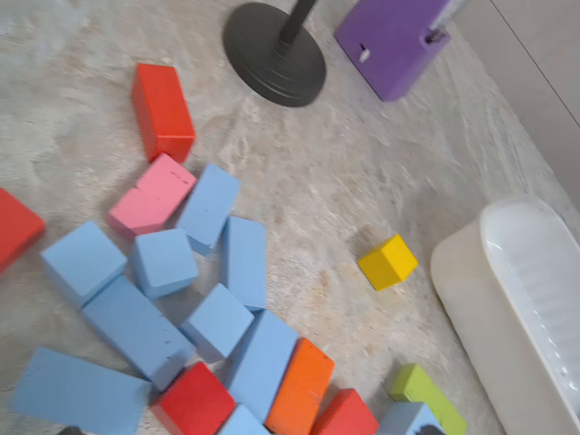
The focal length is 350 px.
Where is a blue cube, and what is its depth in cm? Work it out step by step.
Position in the image: (83, 261)
Edge pixels: (62, 238), (104, 287)
Span in pixels = sqrt((104 - 62)**2 + (287 - 238)**2) = 65 px
Real span ~ 3.1 cm
Distance from the camera = focal length * real span / span in pixels = 350 * 3.1 / 65 = 16.7 cm
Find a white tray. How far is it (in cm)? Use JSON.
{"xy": [539, 368], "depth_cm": 25.6}
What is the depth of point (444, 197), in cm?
38.9
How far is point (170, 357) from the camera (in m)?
0.190
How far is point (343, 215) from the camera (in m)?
0.310
